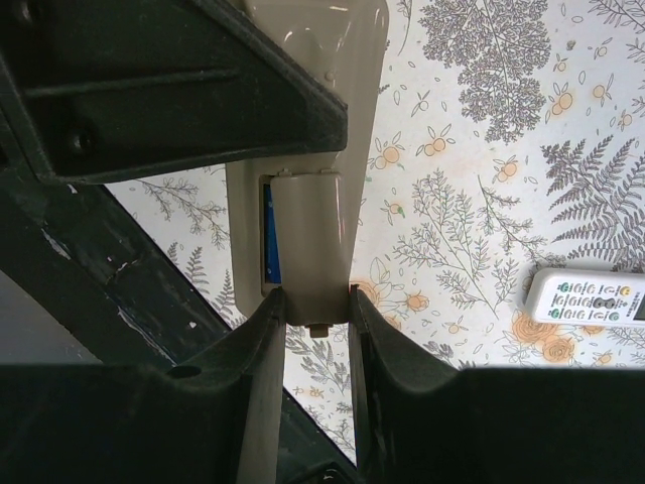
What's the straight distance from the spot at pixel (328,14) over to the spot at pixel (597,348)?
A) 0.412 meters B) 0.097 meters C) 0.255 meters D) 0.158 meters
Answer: A
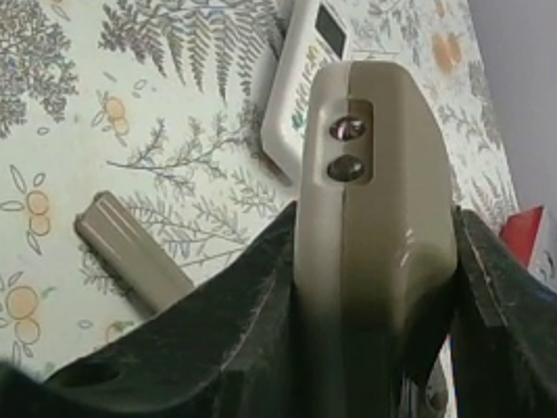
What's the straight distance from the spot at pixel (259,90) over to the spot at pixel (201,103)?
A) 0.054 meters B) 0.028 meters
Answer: A
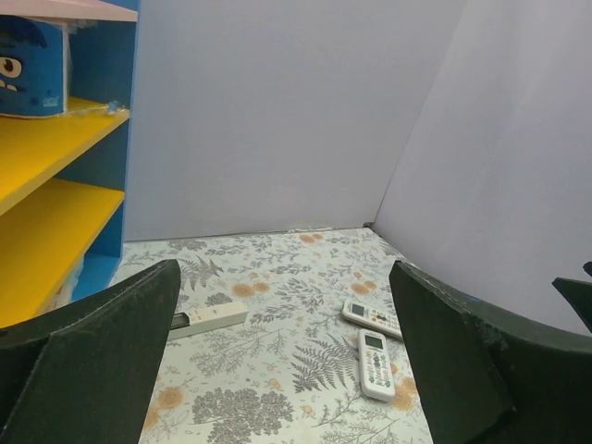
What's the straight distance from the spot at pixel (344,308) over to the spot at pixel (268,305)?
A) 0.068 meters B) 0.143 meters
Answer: B
